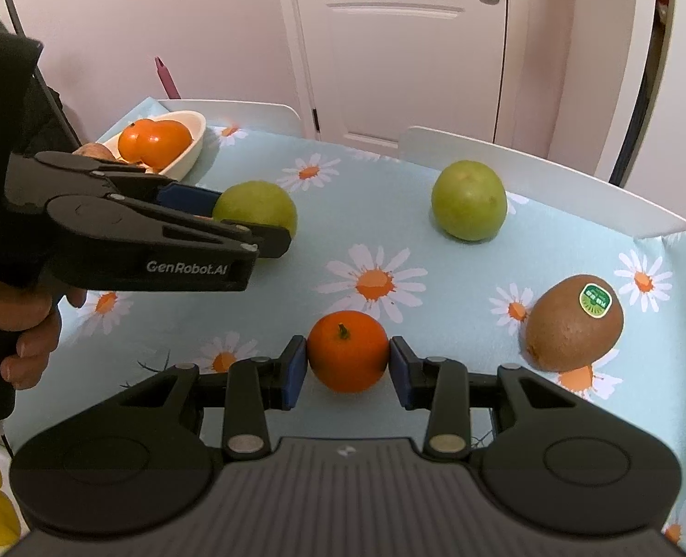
- For pixel 93,366 and pixel 168,46, which is farther from the camera?
- pixel 168,46
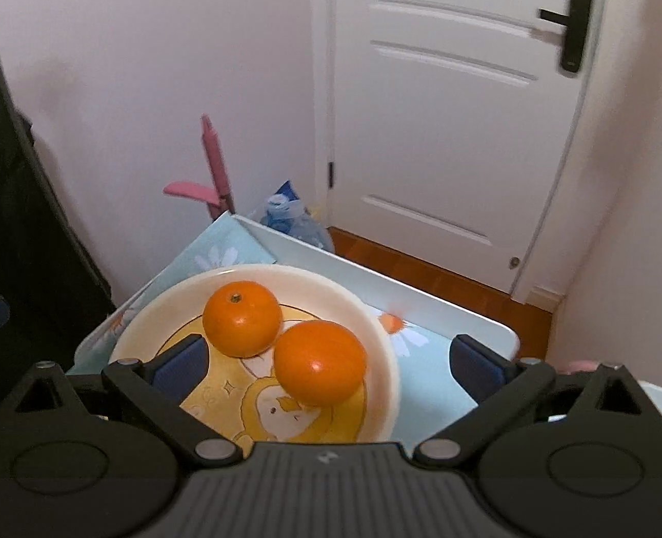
- For pixel 247,246 and pixel 48,380, which is farther from the camera?
- pixel 247,246
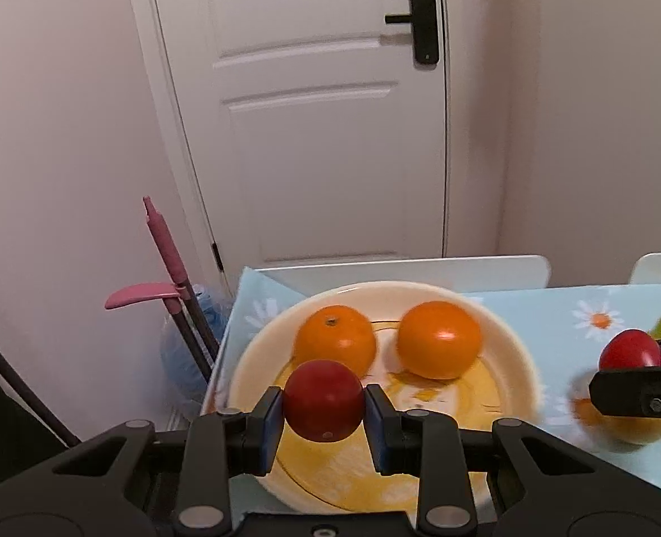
- For pixel 312,433 and pixel 74,108, which is farther from the camera?
- pixel 74,108
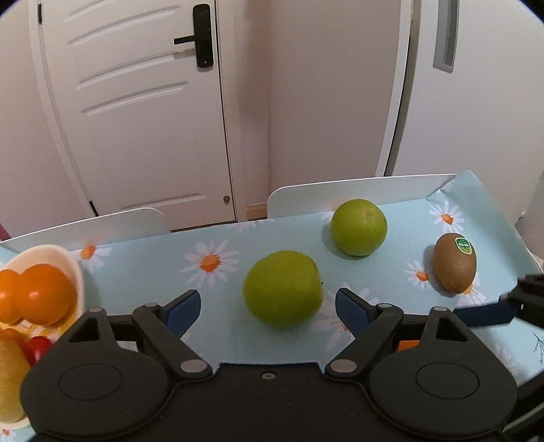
- For pixel 69,129 and pixel 162,326, which is farther from the camera?
- pixel 69,129
